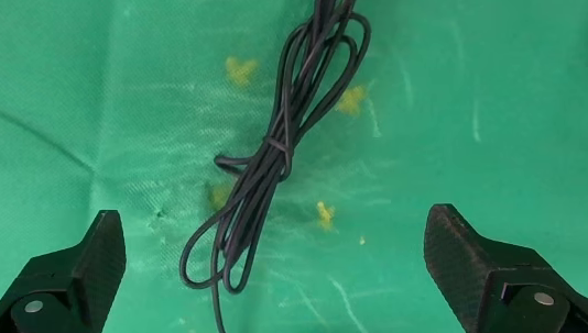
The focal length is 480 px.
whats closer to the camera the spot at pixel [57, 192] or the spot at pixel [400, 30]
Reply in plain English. The spot at pixel [57, 192] is closer to the camera.
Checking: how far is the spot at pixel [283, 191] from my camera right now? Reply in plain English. Estimated at 23.8 cm.
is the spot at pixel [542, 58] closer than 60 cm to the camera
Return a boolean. true
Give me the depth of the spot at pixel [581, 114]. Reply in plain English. The spot at pixel [581, 114] sits about 28.2 cm away.
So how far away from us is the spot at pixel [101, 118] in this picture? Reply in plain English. Around 20.3 cm.
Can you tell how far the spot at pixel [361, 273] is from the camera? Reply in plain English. It's 26.3 cm away.
